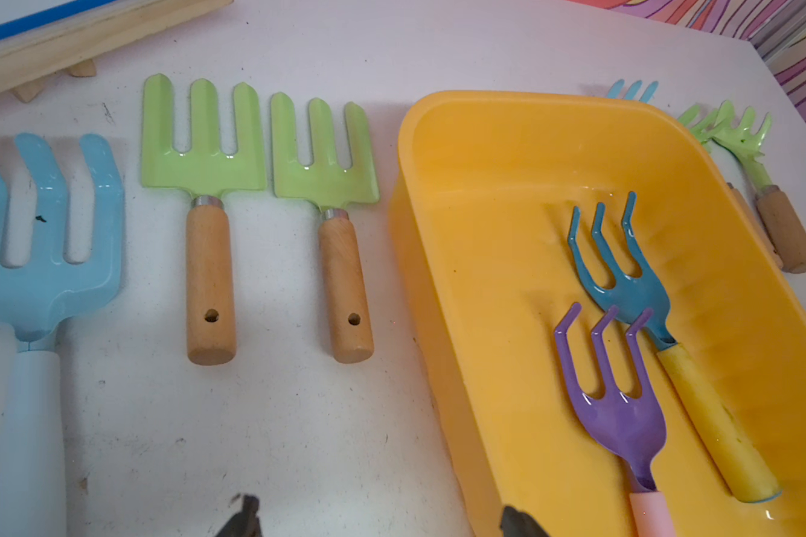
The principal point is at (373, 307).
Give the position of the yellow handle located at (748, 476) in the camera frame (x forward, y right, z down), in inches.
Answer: [10.2, 9.4, 4.0]
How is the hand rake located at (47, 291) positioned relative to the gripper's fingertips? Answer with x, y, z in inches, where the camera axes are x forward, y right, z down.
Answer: [3.8, -6.2, -2.3]
